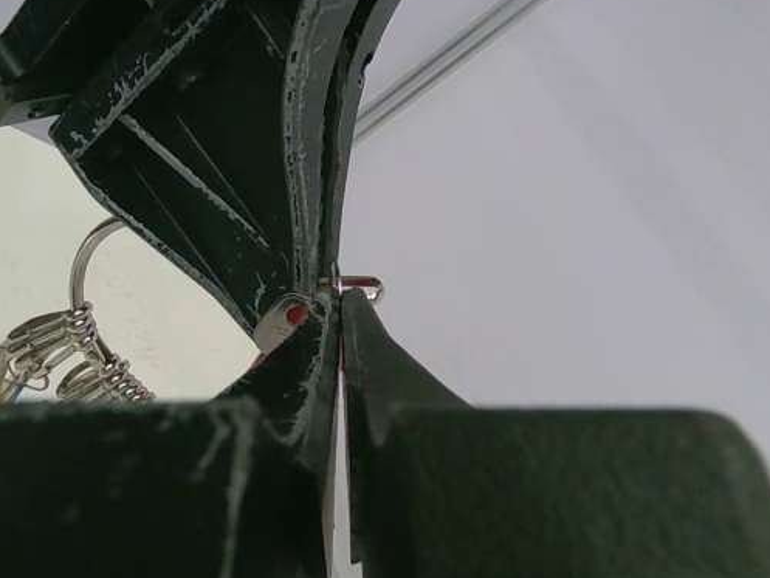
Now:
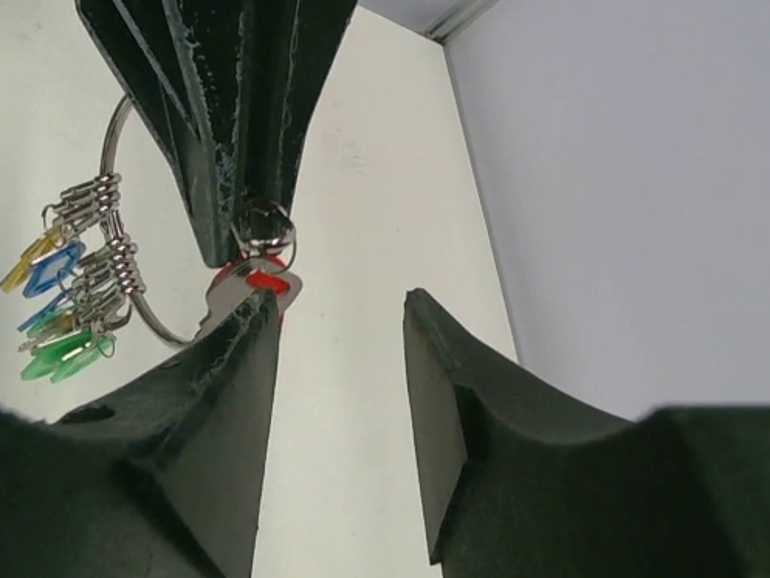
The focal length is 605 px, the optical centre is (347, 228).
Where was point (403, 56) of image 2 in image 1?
hidden
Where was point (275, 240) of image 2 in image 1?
moved
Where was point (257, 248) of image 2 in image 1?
moved
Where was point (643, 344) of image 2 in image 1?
hidden
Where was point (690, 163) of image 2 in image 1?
[465, 341]
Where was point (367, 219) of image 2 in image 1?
hidden
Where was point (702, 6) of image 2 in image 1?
[460, 207]
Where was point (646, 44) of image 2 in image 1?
[420, 236]
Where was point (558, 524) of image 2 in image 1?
on the gripper
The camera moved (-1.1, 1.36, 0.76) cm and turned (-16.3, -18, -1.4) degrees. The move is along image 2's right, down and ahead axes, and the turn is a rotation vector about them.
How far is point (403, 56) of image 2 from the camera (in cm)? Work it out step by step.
In image 1: hidden, so can't triangulate
Depth by eye ≈ 87.9 cm
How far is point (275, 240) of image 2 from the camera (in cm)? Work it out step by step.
In image 1: it moved, so can't triangulate
Depth by eye ≈ 15.1 cm
